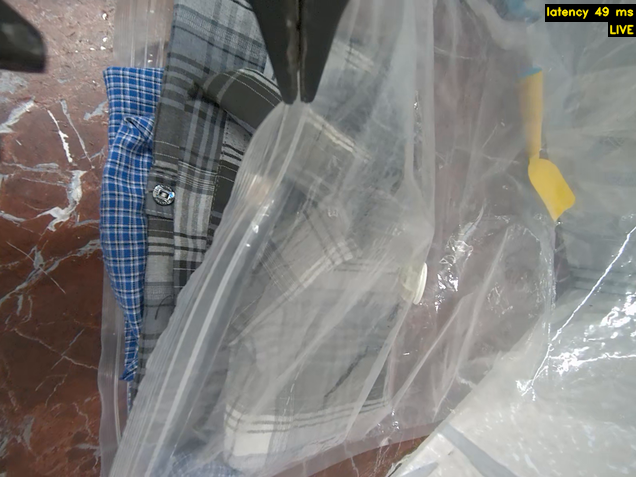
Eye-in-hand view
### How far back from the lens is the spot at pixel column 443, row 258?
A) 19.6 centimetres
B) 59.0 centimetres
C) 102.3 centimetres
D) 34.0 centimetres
D

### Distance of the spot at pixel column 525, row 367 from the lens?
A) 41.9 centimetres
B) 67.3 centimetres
A

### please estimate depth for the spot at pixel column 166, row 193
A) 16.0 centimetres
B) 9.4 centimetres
A

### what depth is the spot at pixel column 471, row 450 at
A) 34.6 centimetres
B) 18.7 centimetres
A

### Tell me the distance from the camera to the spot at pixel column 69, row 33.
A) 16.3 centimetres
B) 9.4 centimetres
A

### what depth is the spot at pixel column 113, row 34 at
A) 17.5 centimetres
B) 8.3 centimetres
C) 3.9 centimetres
A

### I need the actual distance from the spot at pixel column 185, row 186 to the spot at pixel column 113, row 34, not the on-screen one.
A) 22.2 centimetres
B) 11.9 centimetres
B

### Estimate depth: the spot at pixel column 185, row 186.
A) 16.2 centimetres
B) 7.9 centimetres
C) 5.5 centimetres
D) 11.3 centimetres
A

